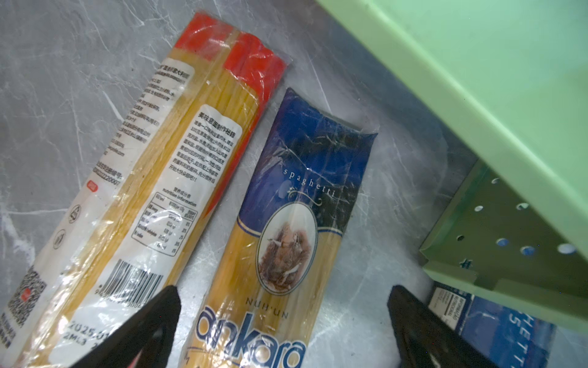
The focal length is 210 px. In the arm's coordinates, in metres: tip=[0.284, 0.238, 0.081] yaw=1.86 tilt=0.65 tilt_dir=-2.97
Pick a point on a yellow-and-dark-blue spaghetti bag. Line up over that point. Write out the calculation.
Yellow-and-dark-blue spaghetti bag: pixel (292, 207)
Where the gripper would land: (279, 273)
Error right in the picture ≈ 0.009 m
Error up in the picture ≈ 0.039 m
Picture right, in the arm's axes = (cos(yaw), sin(yaw)) = (cos(1.86), sin(1.86)) = (-0.285, 0.958)
Picture up, in the arm's axes = (-sin(yaw), cos(yaw)) = (-0.958, -0.285)
Move = error right × picture right + error up × picture up = 0.009 × (-0.285, 0.958) + 0.039 × (-0.958, -0.285) = (-0.040, -0.002) m
Goal = tip + move = (0.284, 0.238) + (-0.040, -0.002) = (0.244, 0.236) m
Distance to move = √((-0.040)² + (-0.002)²) = 0.040 m
Lined up to begin with (within 0.02 m)? 0.040 ≥ 0.02, so no
